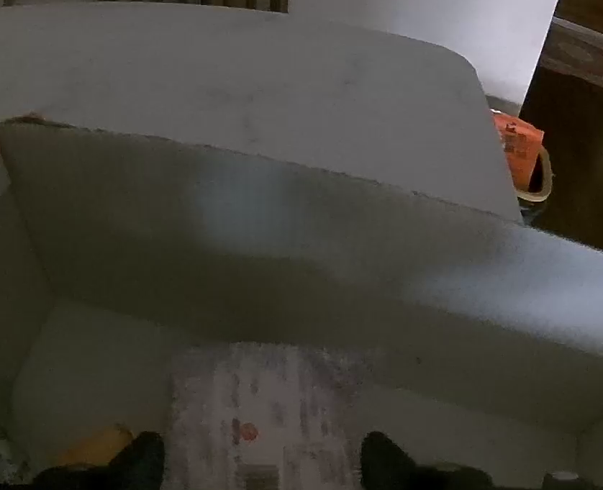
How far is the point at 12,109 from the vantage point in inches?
14.66

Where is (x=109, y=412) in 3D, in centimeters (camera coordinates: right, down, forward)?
(-8.5, 7.3, 21.7)

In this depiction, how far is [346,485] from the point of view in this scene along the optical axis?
0.128 metres

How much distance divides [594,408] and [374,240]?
12.8 centimetres

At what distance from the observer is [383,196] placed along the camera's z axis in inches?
6.48

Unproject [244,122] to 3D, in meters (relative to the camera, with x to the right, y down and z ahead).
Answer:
(-0.039, -0.085, 0.364)

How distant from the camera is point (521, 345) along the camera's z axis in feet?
0.627

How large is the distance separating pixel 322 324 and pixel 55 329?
132 millimetres

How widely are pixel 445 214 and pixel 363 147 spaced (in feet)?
0.659

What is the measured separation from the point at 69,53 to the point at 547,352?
17.28 inches

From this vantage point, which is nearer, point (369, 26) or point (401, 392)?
point (401, 392)

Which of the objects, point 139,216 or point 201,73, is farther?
point 201,73

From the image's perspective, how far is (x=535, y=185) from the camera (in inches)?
43.08

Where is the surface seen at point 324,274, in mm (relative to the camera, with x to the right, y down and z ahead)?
(8, 11, 195)

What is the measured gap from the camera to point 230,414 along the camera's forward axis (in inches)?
5.43

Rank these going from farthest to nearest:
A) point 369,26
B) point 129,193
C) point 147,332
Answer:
point 369,26 > point 147,332 > point 129,193

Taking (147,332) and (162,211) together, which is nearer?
(162,211)

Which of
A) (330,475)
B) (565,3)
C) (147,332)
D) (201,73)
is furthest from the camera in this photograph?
(565,3)

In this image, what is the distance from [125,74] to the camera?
40.2 cm

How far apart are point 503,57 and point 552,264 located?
1125 millimetres

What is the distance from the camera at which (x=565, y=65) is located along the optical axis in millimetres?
2124

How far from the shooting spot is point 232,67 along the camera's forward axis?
41.2 centimetres

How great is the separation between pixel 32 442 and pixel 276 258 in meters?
0.136
